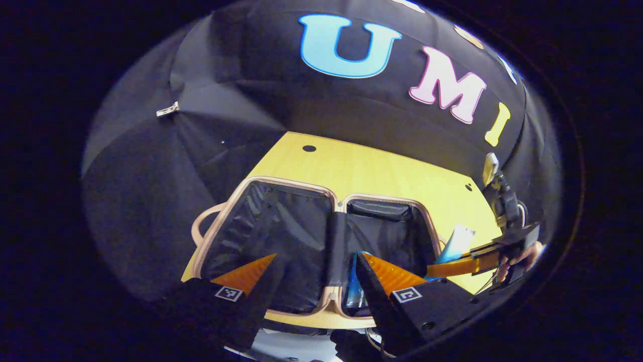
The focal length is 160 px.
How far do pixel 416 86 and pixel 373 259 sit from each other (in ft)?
2.040

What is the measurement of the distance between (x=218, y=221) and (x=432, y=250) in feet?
1.519

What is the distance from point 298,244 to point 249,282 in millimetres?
226

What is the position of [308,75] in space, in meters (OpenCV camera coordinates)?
(-0.059, -0.431, 0.441)

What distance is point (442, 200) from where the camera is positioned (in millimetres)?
532

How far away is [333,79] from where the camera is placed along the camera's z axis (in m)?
0.450

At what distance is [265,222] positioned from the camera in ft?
1.068

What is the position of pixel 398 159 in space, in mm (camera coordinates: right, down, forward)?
(343, -134, 706)

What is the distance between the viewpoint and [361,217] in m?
0.395

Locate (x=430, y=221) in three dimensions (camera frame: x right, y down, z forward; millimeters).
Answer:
(257, 102, 328)

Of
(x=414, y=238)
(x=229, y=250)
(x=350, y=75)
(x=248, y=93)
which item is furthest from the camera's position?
(x=248, y=93)

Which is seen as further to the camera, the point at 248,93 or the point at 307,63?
the point at 248,93

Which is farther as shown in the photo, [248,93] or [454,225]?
[248,93]

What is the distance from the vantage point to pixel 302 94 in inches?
20.57

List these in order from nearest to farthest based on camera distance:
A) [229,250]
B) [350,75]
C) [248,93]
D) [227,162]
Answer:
[229,250] < [350,75] < [248,93] < [227,162]

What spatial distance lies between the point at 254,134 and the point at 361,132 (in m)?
0.498

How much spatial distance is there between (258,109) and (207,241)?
2.040 ft

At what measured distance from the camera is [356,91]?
479mm

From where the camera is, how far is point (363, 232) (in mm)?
364

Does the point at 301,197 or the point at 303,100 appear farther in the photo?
the point at 303,100

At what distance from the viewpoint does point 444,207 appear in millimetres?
500

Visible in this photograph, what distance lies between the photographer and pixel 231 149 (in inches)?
26.01

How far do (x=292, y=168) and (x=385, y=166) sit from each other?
37.7 cm
